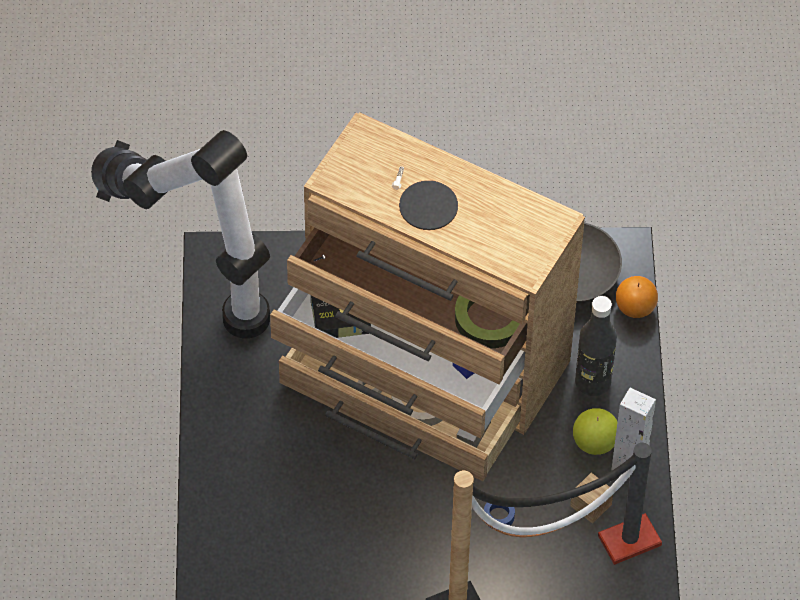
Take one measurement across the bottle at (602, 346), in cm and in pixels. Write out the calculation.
Physical size ≈ 5.8 cm
Endpoints: (579, 344), (615, 348)
Size in pixels = √((615 - 579)² + (348 - 344)²) = 36 px
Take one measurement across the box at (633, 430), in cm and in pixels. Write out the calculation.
Physical size ≈ 5.2 cm
Endpoints: (617, 428), (650, 433)
Size in pixels = √((650 - 617)² + (433 - 428)²) = 33 px
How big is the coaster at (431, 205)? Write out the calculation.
Physical size ≈ 9.0 cm
Endpoints: (399, 205), (457, 205)
Size in pixels = 457 - 399 = 58 px
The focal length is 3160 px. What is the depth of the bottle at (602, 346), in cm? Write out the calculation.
Distance = focal length × physical size / size in pixels = 3160 × 5.8 / 36 = 509.1 cm
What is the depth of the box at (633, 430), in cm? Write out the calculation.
Distance = focal length × physical size / size in pixels = 3160 × 5.2 / 33 = 497.9 cm
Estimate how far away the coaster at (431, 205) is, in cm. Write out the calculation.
Distance = focal length × physical size / size in pixels = 3160 × 9.0 / 58 = 490.3 cm
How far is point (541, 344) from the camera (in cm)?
499.4
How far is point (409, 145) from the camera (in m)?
4.962
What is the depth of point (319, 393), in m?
5.155
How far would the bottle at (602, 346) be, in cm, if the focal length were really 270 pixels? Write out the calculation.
Distance = focal length × physical size / size in pixels = 270 × 5.8 / 36 = 43.5 cm
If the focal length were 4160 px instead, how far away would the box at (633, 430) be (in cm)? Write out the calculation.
Distance = focal length × physical size / size in pixels = 4160 × 5.2 / 33 = 655.5 cm
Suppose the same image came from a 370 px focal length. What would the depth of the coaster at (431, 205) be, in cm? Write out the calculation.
Distance = focal length × physical size / size in pixels = 370 × 9.0 / 58 = 57.4 cm
